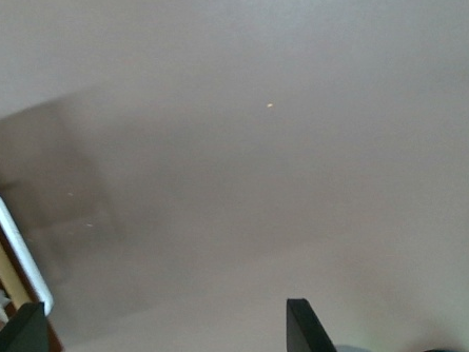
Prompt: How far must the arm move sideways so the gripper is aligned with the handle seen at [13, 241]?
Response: Looks like 19.4 cm to the left.

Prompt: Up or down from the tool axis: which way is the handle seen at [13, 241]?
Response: Move down.

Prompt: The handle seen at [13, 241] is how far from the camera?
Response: Its depth is about 46.4 cm.

